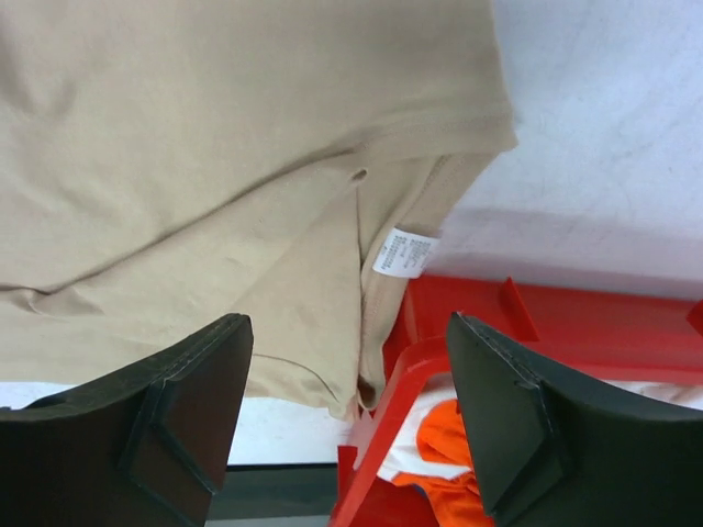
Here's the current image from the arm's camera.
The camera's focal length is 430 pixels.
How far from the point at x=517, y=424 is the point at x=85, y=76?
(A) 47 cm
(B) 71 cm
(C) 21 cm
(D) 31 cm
C
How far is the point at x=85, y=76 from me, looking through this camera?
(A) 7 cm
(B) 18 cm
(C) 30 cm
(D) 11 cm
B
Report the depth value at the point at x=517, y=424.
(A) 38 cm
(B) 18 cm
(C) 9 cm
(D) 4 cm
C
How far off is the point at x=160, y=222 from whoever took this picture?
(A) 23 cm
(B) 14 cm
A
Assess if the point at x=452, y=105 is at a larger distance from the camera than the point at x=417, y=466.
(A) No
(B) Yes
A
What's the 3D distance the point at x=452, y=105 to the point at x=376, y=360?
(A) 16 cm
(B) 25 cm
A
